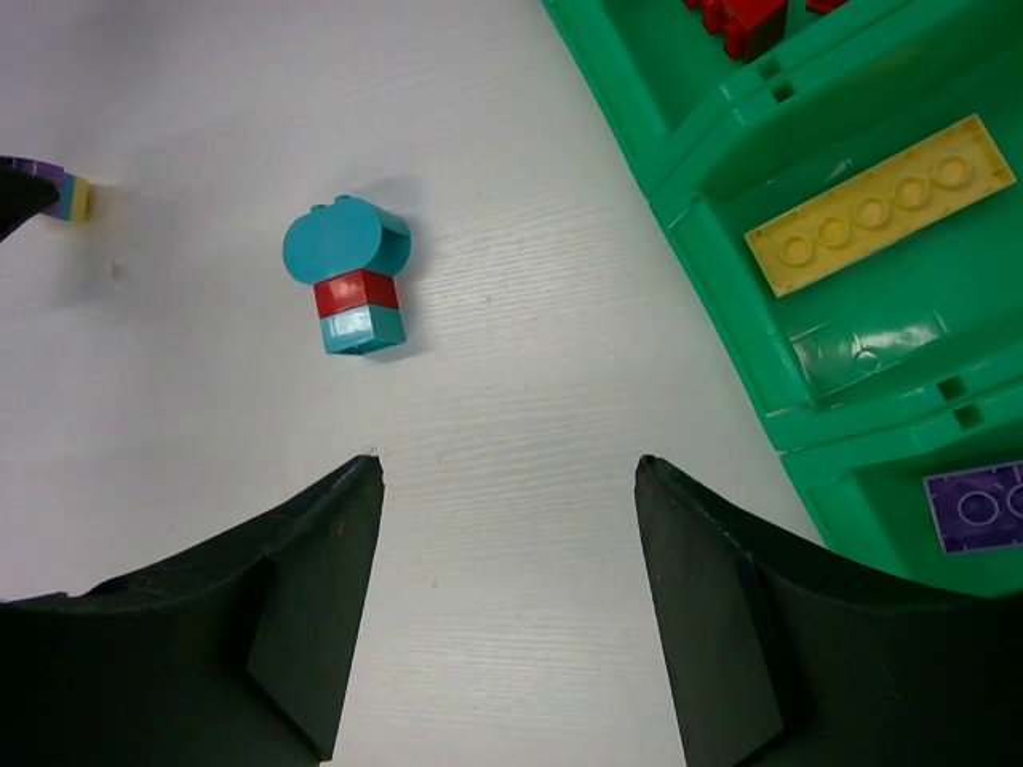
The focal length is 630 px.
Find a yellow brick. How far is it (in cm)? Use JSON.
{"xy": [956, 166], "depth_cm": 24.6}
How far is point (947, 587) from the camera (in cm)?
25.7
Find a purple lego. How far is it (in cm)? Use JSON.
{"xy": [979, 502], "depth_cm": 23.6}
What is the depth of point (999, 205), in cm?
24.9
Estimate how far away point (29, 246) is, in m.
0.460
